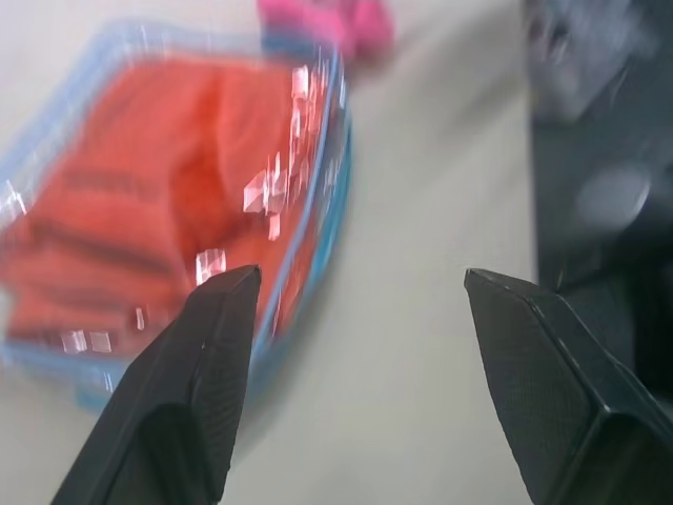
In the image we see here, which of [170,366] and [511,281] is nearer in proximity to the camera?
[170,366]

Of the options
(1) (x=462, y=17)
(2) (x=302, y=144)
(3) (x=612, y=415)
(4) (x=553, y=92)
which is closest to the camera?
(3) (x=612, y=415)

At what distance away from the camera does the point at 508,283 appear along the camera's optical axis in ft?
0.276

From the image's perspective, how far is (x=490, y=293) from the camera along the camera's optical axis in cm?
8.9

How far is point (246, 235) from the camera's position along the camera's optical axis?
0.684 feet

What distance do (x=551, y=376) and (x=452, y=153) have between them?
222mm

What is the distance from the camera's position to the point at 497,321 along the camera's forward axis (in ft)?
0.277

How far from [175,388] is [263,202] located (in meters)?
0.162

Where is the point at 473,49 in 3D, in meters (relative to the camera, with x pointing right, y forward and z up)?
(0.106, 0.318, 0.159)

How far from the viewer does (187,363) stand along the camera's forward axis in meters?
0.062

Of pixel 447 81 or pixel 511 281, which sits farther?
pixel 447 81

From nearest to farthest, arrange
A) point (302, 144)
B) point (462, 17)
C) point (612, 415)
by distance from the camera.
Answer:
point (612, 415)
point (302, 144)
point (462, 17)

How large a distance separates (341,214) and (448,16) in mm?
222

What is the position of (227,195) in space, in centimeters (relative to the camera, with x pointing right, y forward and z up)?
(-5.6, 21.2, 3.1)

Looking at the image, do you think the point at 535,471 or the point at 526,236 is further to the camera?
the point at 526,236

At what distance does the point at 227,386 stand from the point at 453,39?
33.6 cm

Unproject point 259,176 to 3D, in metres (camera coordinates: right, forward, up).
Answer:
(-0.041, 0.218, 0.041)

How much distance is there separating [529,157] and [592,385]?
0.787 ft

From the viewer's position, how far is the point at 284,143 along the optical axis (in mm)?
231

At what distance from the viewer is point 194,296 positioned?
0.077 meters

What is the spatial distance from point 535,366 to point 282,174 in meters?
0.176

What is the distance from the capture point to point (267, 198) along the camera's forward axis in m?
0.215

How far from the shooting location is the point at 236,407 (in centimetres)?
7.7
